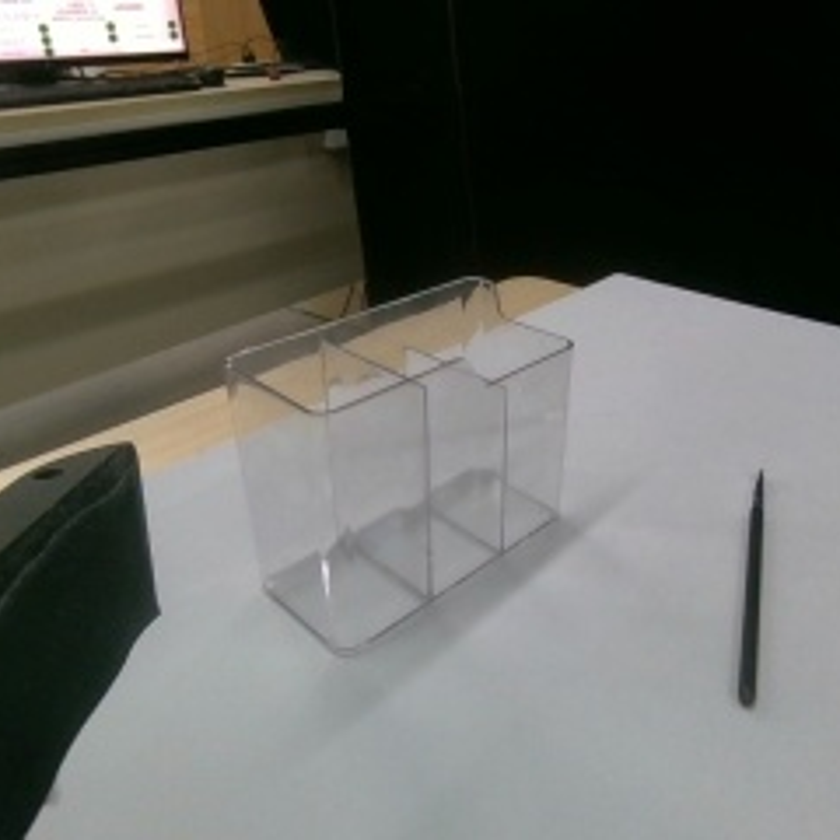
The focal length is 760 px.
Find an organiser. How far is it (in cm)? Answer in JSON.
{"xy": [407, 456], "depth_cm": 25.9}
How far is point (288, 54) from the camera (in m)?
1.939
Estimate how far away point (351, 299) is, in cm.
187.0
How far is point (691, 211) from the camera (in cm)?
104.9
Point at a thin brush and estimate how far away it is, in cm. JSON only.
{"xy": [750, 586], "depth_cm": 29.8}
